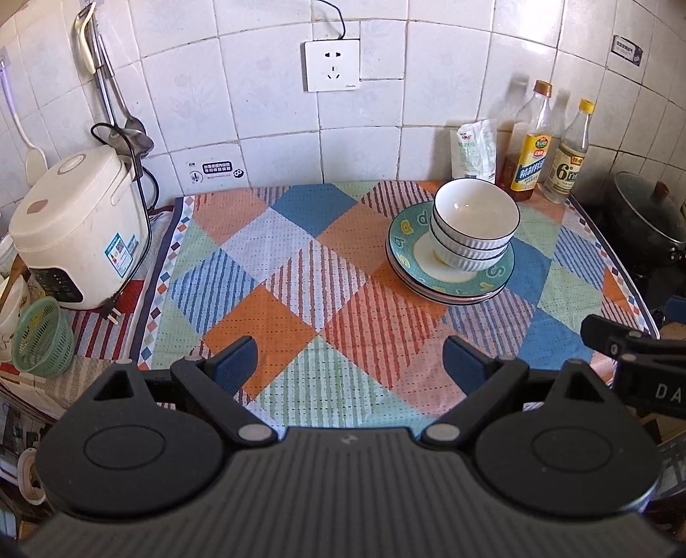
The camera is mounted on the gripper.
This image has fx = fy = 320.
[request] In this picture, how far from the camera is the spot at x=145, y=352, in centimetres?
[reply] 40 centimetres.
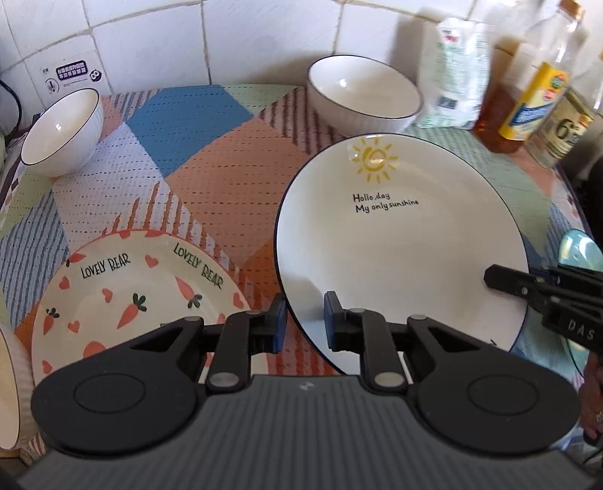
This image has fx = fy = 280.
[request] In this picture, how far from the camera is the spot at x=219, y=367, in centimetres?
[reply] 7 centimetres.
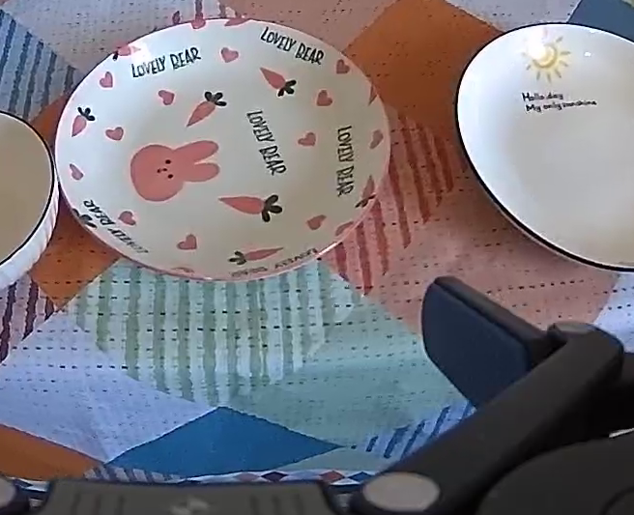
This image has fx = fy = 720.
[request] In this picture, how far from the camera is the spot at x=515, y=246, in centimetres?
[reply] 43 centimetres.
